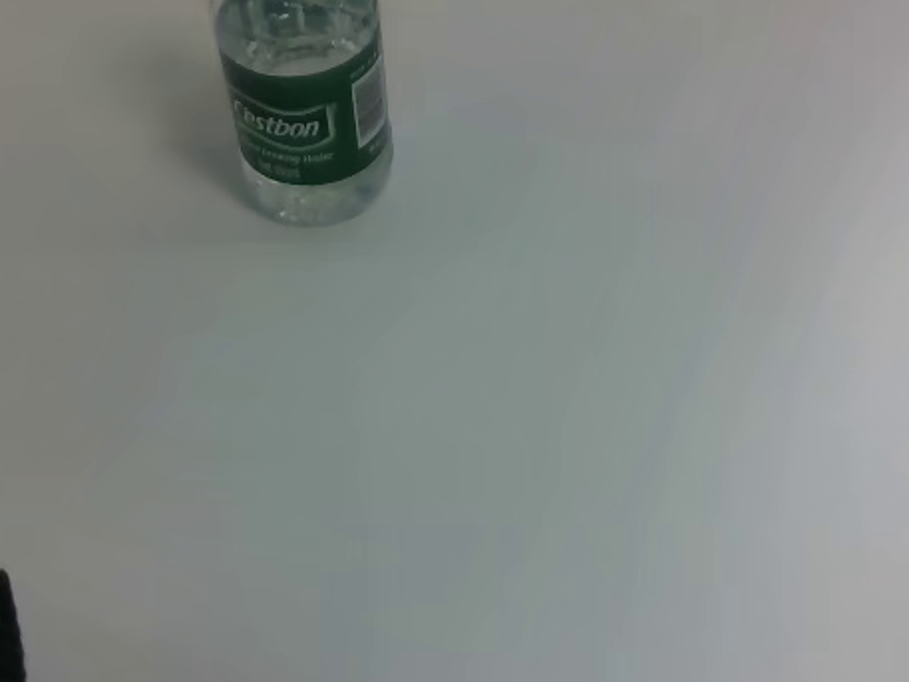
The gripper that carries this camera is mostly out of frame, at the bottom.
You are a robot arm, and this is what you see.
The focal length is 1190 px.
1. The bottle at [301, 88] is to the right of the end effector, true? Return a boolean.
false
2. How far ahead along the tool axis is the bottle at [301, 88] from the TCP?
~32.1 cm
